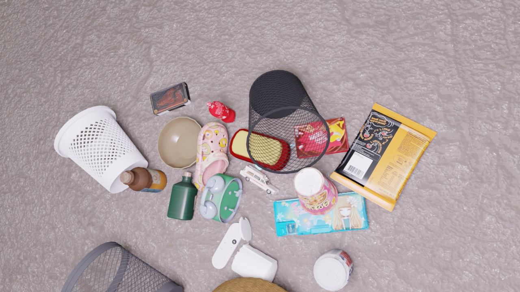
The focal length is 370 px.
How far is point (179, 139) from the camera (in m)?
1.050
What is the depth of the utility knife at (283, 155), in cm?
100.2
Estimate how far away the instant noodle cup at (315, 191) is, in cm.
87.6
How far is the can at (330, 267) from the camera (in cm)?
85.2
